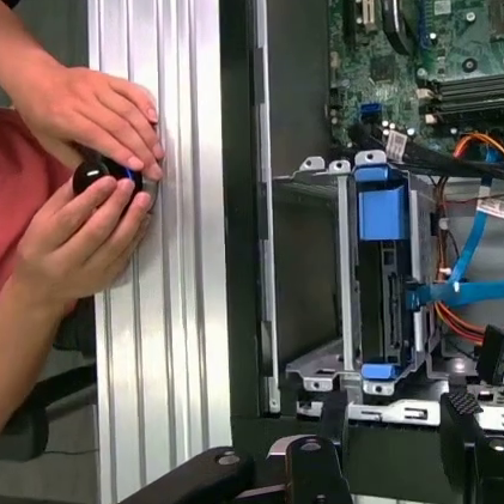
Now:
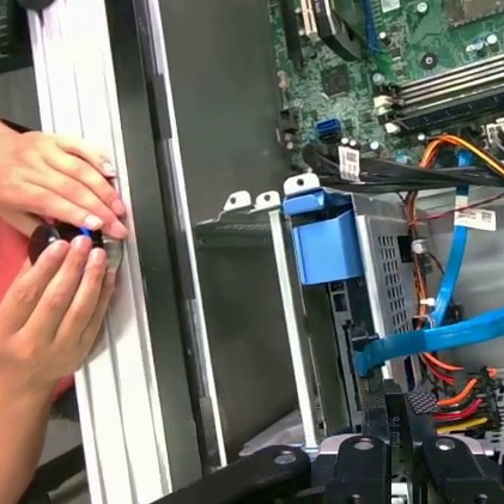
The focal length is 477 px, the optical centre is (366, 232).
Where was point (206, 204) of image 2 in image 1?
[280, 162]
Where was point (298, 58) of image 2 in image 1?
[352, 42]
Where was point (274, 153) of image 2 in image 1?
[320, 126]
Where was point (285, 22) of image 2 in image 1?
[345, 8]
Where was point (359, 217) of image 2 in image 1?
[412, 191]
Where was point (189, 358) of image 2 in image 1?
[258, 288]
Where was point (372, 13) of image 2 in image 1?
[425, 14]
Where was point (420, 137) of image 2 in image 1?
[453, 130]
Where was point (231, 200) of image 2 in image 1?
[307, 162]
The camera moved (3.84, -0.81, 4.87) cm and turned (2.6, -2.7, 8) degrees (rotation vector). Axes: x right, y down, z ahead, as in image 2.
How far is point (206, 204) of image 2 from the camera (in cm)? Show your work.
In image 1: (280, 162)
Lens distortion: small
With the camera's turn undone = (280, 162) rotated by (-2.6, 2.7, -8) degrees = (296, 195)
Disparity in x = 296 - 206 = 90 px
Pixels from centre = 296 - 366 = -70 px
Depth = (focal length * move right - pixels from centre * move ahead) / disparity = (477 * 3.84 - (-70) * 4.87) / 90 = (1831.68 - (-340.9)) / 90 = 2172.58 / 90 = 24.1 cm
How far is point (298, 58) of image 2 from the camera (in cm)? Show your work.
In image 1: (352, 42)
Lens distortion: small
With the camera's turn undone = (352, 42) rotated by (-2.6, 2.7, -8) degrees = (350, 69)
Disparity in x = 350 - 298 = 52 px
Pixels from centre = 350 - 366 = -16 px
Depth = (focal length * move right - pixels from centre * move ahead) / disparity = (477 * 3.84 - (-16) * 4.87) / 52 = (1831.68 - (-77.92)) / 52 = 1909.6 / 52 = 36.7 cm
